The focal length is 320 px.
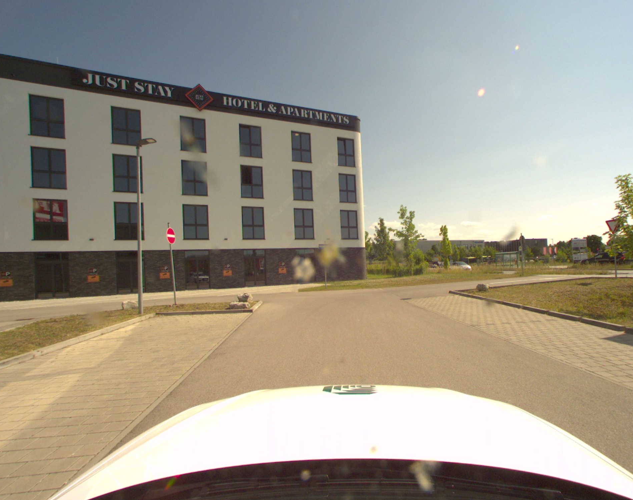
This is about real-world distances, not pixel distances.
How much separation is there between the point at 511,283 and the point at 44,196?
28.1 meters

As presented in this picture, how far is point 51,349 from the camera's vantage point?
658cm

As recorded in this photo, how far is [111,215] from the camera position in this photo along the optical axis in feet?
74.5

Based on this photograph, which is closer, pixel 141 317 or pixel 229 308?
pixel 141 317

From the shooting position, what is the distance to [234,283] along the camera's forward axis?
981 inches

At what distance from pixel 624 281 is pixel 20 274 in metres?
32.4

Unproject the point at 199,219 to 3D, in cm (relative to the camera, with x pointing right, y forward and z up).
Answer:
(-844, 2477, 217)

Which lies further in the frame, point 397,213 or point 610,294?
point 397,213

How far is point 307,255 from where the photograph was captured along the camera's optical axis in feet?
88.9

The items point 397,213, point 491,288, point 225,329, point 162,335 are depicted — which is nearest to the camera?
point 162,335

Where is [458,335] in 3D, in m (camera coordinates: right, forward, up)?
(3.04, 6.59, -1.79)

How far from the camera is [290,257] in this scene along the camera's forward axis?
2647 cm

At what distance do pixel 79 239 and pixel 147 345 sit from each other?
19.3 metres

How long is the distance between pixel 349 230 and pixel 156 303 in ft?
55.4

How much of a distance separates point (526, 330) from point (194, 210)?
2264 cm

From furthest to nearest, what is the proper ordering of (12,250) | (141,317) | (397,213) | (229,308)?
(397,213) → (12,250) → (229,308) → (141,317)

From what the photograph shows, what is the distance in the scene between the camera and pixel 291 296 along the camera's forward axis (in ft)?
53.3

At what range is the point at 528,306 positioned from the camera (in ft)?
32.6

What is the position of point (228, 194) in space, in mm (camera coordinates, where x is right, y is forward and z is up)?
(-6523, 25187, 4089)

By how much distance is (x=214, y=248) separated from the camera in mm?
24613

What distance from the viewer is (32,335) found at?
8162mm

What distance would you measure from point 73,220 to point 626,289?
30.0m

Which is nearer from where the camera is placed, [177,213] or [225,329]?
[225,329]
